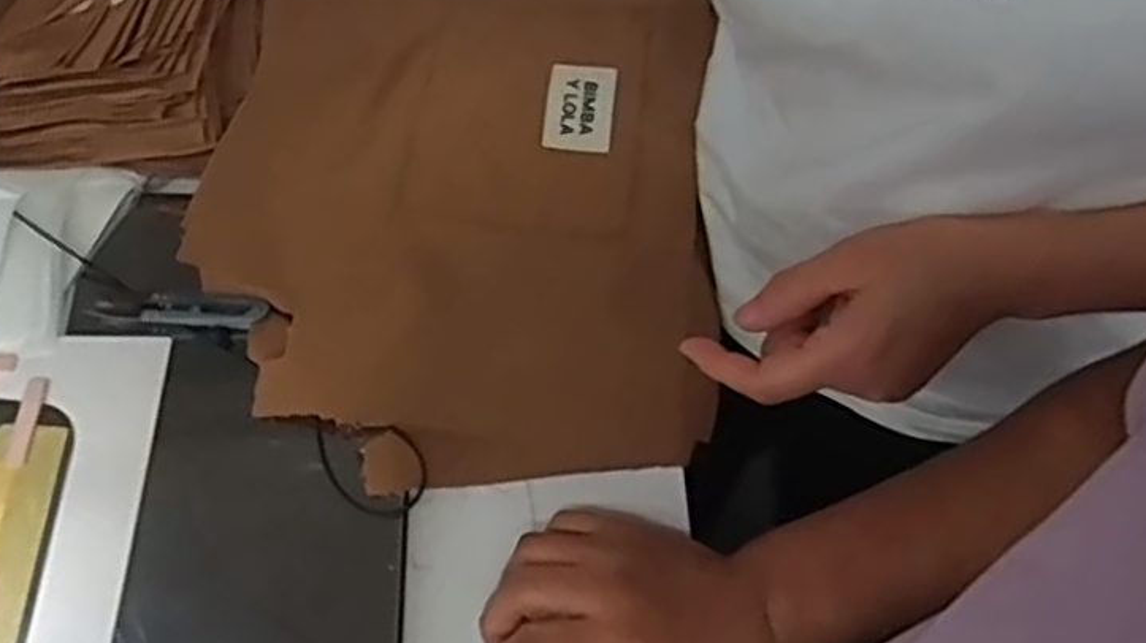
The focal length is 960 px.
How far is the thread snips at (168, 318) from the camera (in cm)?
54.6
